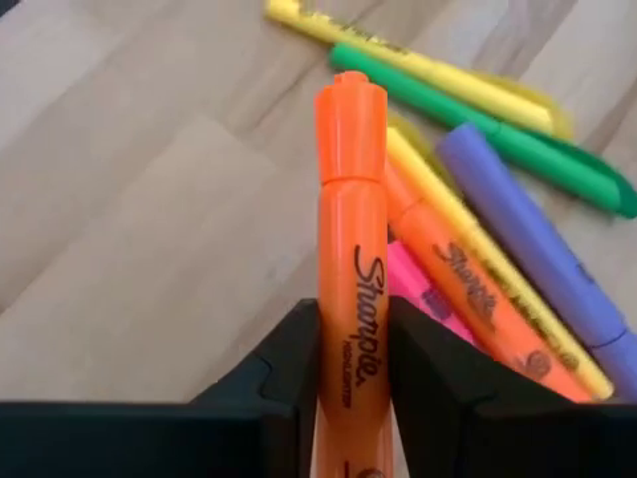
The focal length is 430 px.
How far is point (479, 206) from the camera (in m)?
0.16
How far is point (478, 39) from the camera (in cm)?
18.7
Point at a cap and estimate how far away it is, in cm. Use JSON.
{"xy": [351, 104], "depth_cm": 10.0}
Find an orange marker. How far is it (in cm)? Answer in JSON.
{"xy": [353, 433], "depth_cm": 8.8}
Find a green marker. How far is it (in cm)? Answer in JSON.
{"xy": [551, 158], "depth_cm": 16.6}
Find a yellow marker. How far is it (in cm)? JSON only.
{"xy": [404, 158], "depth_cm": 15.9}
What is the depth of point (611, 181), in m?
0.16
